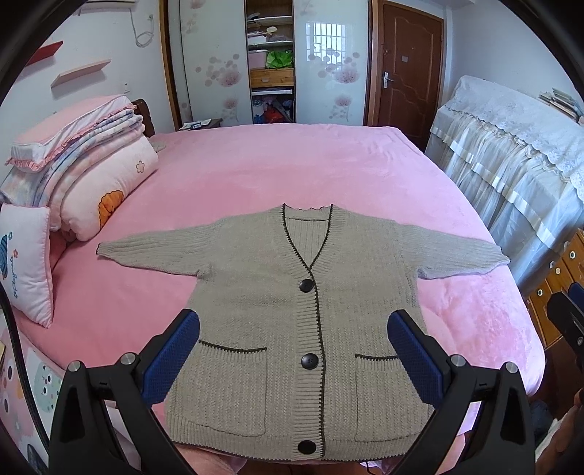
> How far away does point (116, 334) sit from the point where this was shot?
383 mm.
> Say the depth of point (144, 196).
It's roughly 823 mm from the lens.
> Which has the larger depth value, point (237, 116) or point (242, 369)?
Farther: point (237, 116)
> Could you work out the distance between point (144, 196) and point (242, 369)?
Around 854 mm, point to point.
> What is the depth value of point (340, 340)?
384 mm.
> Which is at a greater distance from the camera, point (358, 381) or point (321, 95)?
Probably point (321, 95).
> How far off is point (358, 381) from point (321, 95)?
I get 2316 mm.
